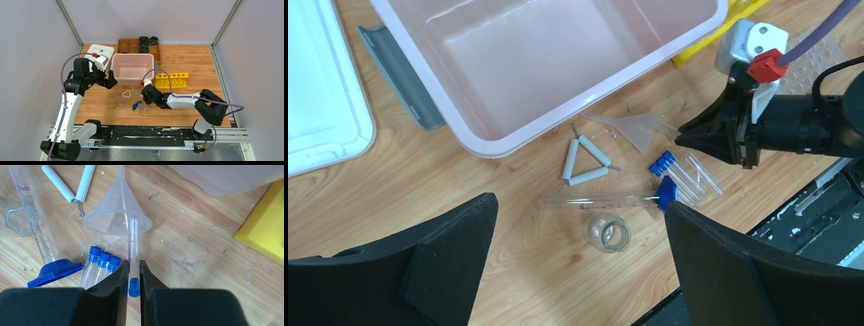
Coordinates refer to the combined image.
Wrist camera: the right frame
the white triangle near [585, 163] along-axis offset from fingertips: 17.5 centimeters.
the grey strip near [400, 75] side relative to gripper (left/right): Left.
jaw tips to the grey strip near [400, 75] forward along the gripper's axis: 13.4 centimeters.
